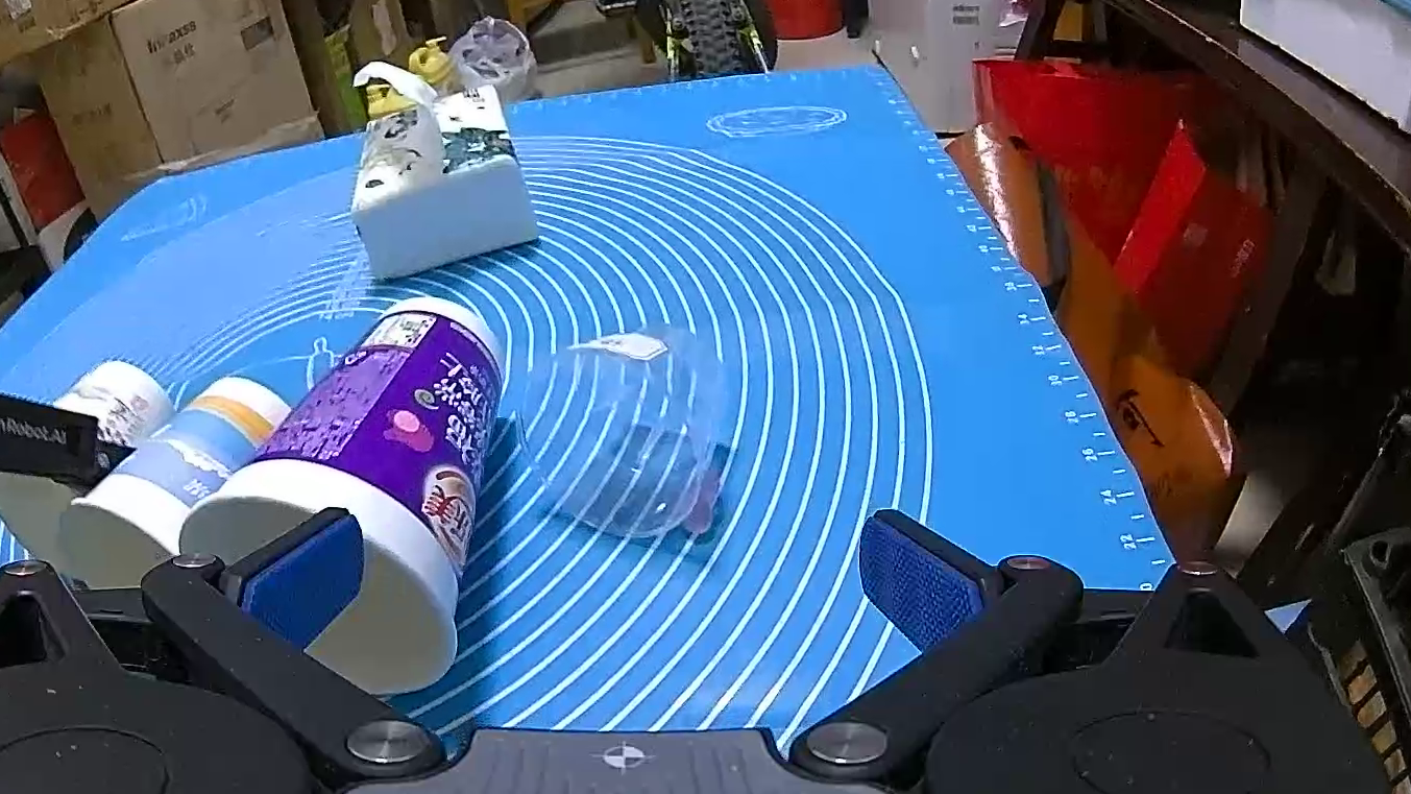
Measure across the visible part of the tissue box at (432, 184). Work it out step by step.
Actual size ≈ 8.7 cm
Edge pixels: (352, 207), (517, 161)
Apparent size = sqrt((517 - 352)^2 + (207 - 161)^2) = 171 px
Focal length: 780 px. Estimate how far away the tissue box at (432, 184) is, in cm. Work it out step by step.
Depth = focal length * actual size / apparent size = 780 * 8.7 / 171 = 39.7 cm
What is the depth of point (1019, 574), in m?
0.09
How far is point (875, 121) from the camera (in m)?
0.47
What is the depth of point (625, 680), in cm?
20.3
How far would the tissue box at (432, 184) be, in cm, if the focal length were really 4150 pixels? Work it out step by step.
Depth = focal length * actual size / apparent size = 4150 * 8.7 / 171 = 211.1 cm
